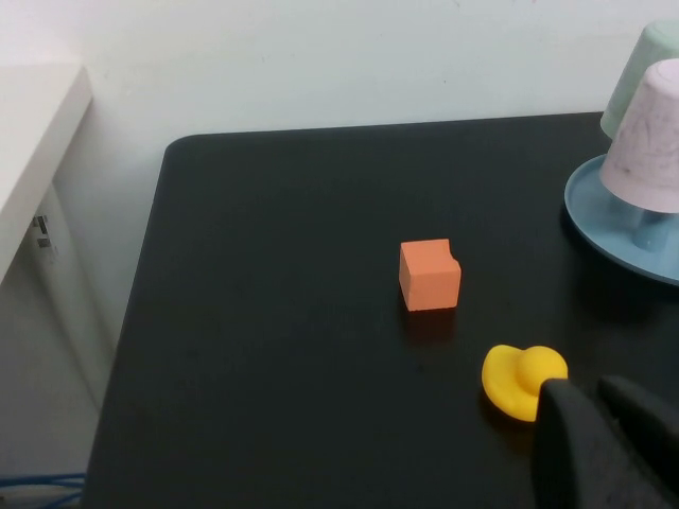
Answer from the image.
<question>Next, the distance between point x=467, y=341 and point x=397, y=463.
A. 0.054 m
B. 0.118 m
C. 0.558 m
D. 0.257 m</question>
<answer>B</answer>
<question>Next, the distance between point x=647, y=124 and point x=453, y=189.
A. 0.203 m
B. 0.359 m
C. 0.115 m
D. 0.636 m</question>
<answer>A</answer>
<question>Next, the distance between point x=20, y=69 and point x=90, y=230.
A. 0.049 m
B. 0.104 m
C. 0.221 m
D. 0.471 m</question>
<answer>C</answer>
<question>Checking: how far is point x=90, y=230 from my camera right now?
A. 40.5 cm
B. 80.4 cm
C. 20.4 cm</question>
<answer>B</answer>
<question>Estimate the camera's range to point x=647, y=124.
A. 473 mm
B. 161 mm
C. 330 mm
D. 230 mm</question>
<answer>A</answer>
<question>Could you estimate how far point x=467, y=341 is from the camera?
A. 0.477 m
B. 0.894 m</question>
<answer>A</answer>
